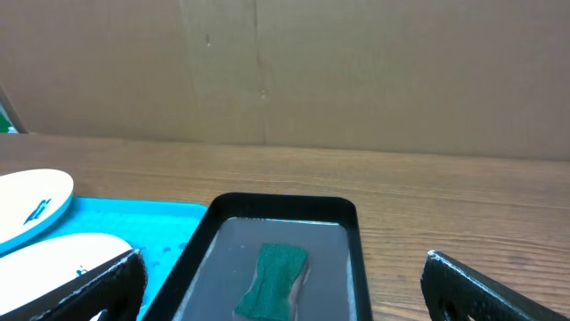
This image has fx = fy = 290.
Depth aside, aligning with the green sponge needs a move of 1.3 centimetres to the left and 15.8 centimetres down.
The gripper's remaining advance to be level with the green sponge is 11.3 centimetres.
